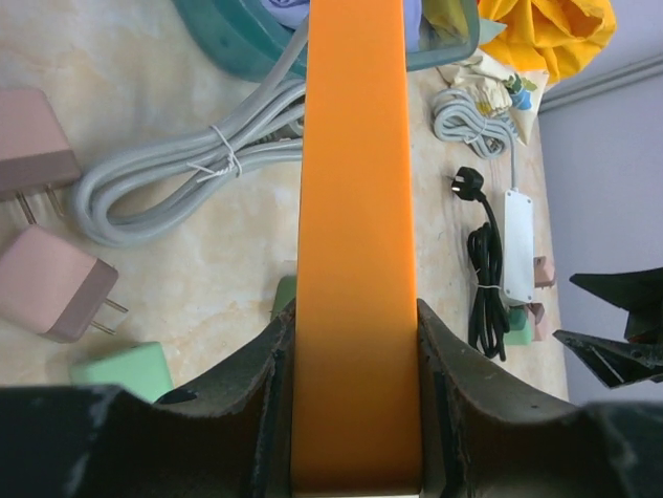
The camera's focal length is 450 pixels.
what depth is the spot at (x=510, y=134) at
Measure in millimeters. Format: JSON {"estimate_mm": 625}
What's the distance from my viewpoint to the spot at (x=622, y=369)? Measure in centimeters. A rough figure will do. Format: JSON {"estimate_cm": 43}
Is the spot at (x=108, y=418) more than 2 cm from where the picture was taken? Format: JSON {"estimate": true}
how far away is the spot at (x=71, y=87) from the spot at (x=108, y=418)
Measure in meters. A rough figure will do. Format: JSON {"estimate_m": 0.27}
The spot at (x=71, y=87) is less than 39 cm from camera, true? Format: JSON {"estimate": true}
